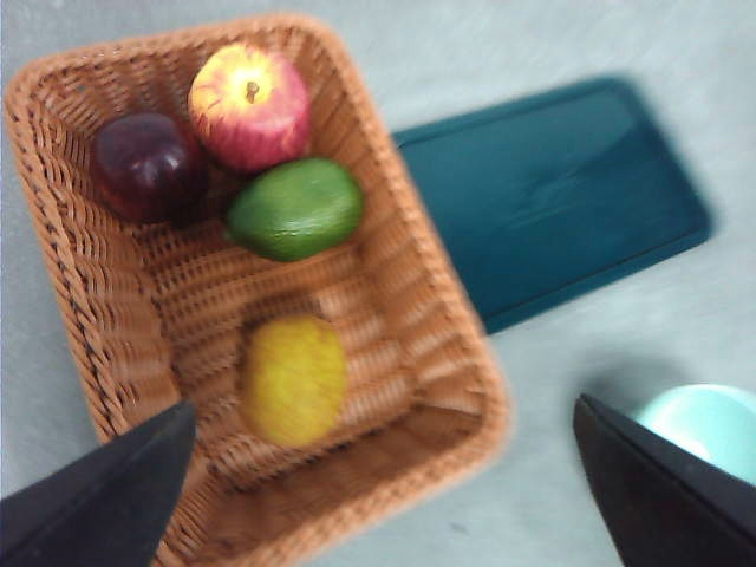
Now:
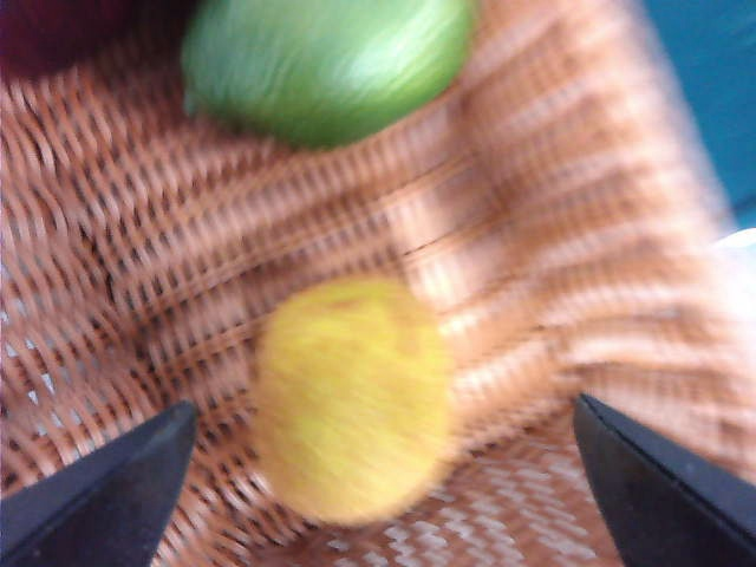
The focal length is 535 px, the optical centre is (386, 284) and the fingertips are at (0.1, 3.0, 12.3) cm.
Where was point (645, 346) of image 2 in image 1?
[448, 363]
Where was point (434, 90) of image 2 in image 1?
[342, 236]
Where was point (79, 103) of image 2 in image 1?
[162, 235]
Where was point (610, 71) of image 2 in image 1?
[420, 228]
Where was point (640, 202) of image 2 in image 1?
[437, 285]
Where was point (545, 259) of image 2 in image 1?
[401, 324]
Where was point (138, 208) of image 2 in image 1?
[185, 289]
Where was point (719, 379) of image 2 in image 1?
[477, 369]
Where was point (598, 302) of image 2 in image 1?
[426, 344]
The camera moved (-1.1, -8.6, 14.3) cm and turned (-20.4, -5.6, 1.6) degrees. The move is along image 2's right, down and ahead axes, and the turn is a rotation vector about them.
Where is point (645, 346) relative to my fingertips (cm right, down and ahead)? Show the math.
Match in image 1: (448, 363)
Lens distortion: small
Corrected for the turn = (448, 363) rotated by (20.4, 5.6, -1.6) degrees = (503, 167)
Disparity in y = 167 - 346 = -179 px
Pixels from centre = 167 - 284 = -117 px
Depth = (focal length · move down - pixels from centre · move ahead) / disparity = (535 · (-8.6) - (-117) · 14.3) / (-179) = (-4601 - (-1673.1)) / (-179) = -2927.9 / (-179) = 16.4 cm
Right of the camera = (x - centre x) · depth / focal length = (645 - 386) · 16.4 / 535 = 7.9 cm
Down from the camera = (y - centre y) · depth / focal length = (346 - 284) · 16.4 / 535 = 1.9 cm
Offset = (right, down, depth) - fingertips = (7.9, 1.9, 16.4) - (0.1, 3.0, 12.3) = (7.8, -1.1, 4.1) cm
Would the fingertips close on that exact spot? no
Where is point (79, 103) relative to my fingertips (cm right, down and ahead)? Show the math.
Match in image 1: (162, 235)
Lens distortion: small
Corrected for the turn = (162, 235) rotated by (20.4, 5.6, -1.6) degrees = (199, 40)
Disparity in x = 199 - 79 = 120 px
Pixels from centre = 199 - 386 = -187 px
Depth = (focal length · move right - pixels from centre · move ahead) / disparity = (535 · (-1.1) - (-187) · 14.3) / 120 = (-588.5 - (-2674.1)) / 120 = 2085.6 / 120 = 17.4 cm
Right of the camera = (x - centre x) · depth / focal length = (79 - 386) · 17.4 / 535 = -10.0 cm
Down from the camera = (y - centre y) · depth / focal length = (103 - 284) · 17.4 / 535 = -5.9 cm
Offset = (right, down, depth) - fingertips = (-10.0, -5.9, 17.4) - (0.1, 3.0, 12.3) = (-10.1, -8.9, 5.1) cm
Would the fingertips close on that exact spot? no
